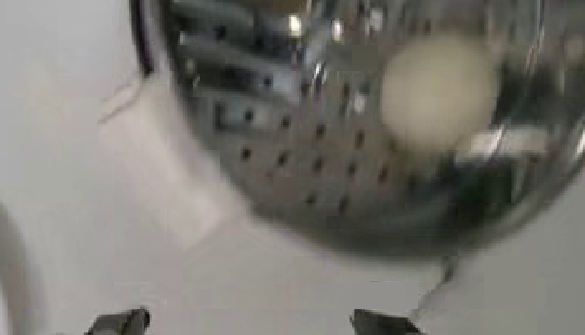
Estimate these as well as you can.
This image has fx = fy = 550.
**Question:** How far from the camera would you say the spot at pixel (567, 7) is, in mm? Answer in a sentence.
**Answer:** The estimated depth of the spot at pixel (567, 7) from the camera is 389 mm.

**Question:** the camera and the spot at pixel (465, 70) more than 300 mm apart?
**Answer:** yes

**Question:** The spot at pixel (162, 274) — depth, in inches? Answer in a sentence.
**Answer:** The spot at pixel (162, 274) has a depth from the camera of 18.7 in.

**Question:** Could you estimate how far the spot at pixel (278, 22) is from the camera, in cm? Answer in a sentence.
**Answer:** From the viewpoint of this photo, the spot at pixel (278, 22) is 34.4 cm away.

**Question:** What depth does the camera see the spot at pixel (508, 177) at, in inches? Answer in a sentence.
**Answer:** The spot at pixel (508, 177) appears at a camera distance of 14.2 in.

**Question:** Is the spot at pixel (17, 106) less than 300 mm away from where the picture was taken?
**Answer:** no

